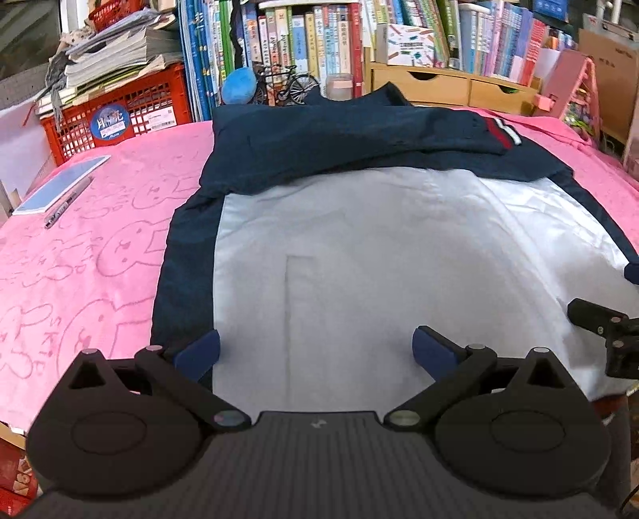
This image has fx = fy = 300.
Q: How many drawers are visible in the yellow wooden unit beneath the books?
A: Two drawers are visible in the yellow wooden unit.
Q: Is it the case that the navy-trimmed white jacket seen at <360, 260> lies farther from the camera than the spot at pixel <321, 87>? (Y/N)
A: N
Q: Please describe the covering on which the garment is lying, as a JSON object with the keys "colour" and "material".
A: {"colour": "pink", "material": "fabric"}
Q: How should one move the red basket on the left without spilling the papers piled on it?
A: Keep it level and steady
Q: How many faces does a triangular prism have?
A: Five faces
